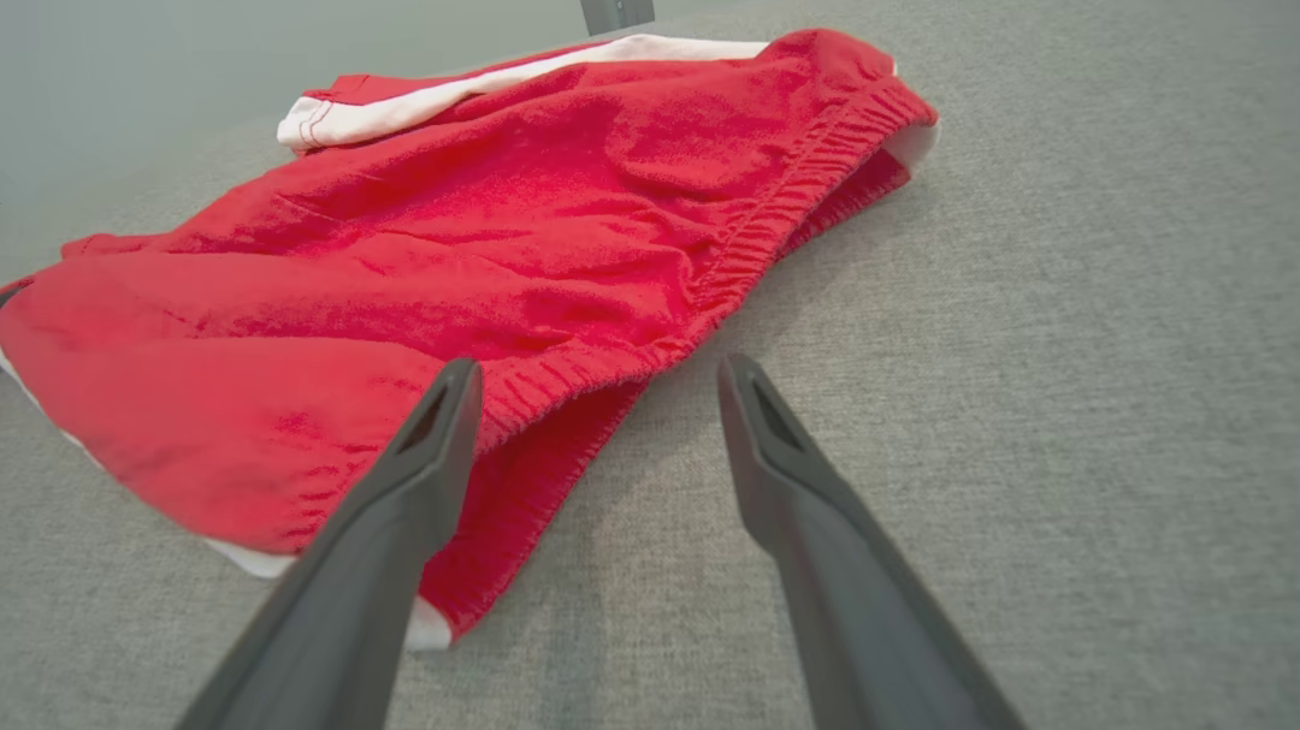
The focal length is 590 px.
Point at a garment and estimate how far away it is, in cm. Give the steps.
Position in the image: (482, 259)
Edge pixels: (179, 524), (654, 35)
Size in the image = √((654 - 179)² + (524 - 35)²) = 682 px
Real size ≈ 24.4 cm
Distance = focal length × real size / size in the image = 590 × 24.4 / 682 = 21.1 cm
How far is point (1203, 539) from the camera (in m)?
0.11
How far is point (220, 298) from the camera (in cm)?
20.5
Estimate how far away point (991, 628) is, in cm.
11.1
